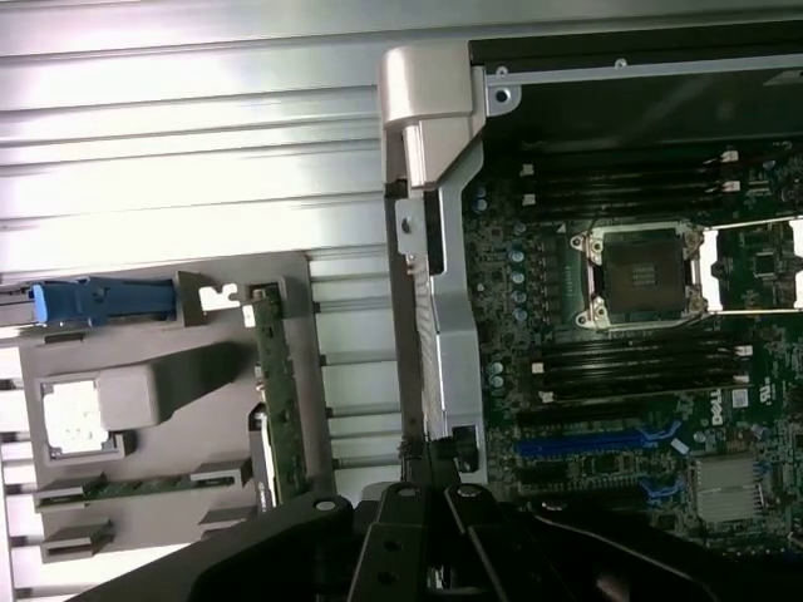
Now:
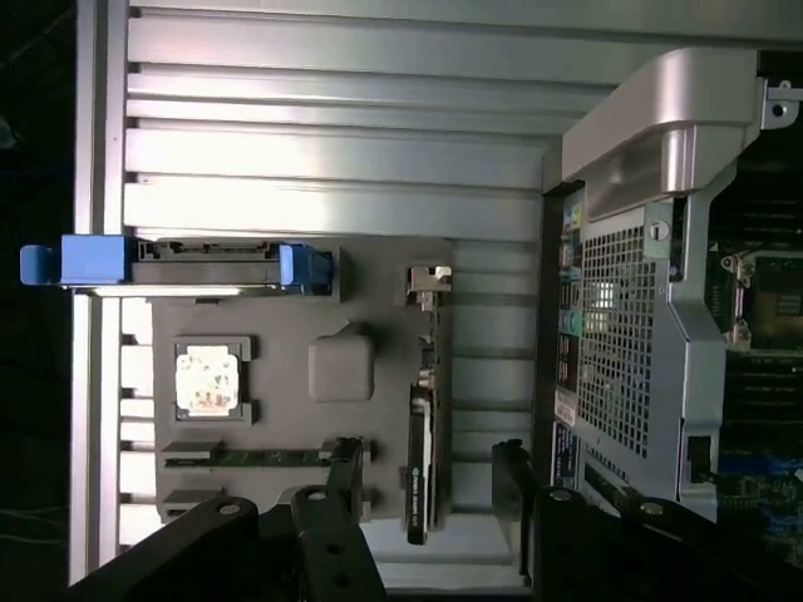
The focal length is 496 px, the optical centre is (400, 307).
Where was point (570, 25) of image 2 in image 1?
[397, 27]
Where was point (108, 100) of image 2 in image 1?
out of view
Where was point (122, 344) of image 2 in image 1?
[0, 389]
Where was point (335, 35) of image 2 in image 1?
[169, 65]
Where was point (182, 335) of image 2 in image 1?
[50, 375]
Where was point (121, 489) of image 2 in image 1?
[11, 533]
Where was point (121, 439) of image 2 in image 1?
[6, 484]
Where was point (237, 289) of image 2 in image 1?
[10, 331]
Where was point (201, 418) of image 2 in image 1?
[74, 454]
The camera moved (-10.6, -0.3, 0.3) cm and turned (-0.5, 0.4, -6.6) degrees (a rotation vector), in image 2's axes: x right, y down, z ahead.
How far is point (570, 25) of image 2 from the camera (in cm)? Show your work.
Match in image 1: (397, 27)
Lens distortion: small
Without the rotation = (397, 27) rotated by (0.5, -0.4, 6.6) degrees = (426, 23)
Shift in x = 426 - 570 = -144 px
Pixels from centre = 426 - 400 = 26 px
Depth = (focal length × move right - pixels from centre × move ahead) / shift = (496 × (-10.6) - 26 × 0.3) / (-144) = (-5257.6 - 7.8) / (-144) = -5265.4 / (-144) = 36.6 cm
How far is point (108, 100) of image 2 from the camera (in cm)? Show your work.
Match in image 1: out of view, so can't triangulate
Depth ≈ 36.3 cm
